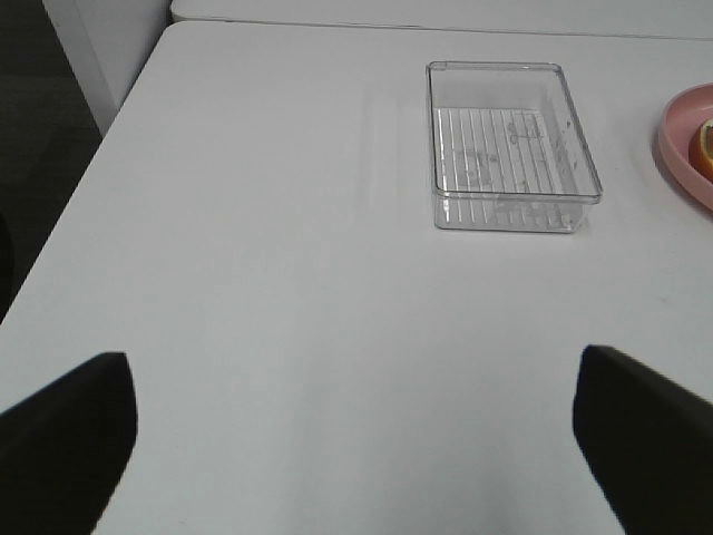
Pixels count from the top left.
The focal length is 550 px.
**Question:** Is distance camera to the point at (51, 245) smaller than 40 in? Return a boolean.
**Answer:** True

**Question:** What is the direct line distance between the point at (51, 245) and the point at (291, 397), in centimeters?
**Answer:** 24.6 cm.

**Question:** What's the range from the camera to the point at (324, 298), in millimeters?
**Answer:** 427 mm.

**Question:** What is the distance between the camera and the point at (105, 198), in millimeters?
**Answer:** 494 mm.

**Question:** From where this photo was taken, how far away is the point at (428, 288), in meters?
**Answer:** 0.435 m.

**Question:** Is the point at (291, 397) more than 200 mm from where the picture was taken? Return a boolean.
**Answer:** True

